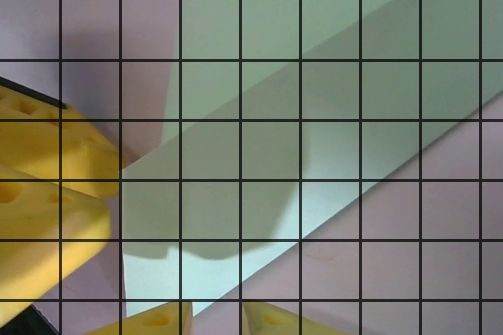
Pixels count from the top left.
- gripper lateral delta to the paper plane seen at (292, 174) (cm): right by 2
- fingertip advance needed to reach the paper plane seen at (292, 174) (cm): 2
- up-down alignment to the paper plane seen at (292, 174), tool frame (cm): up by 3
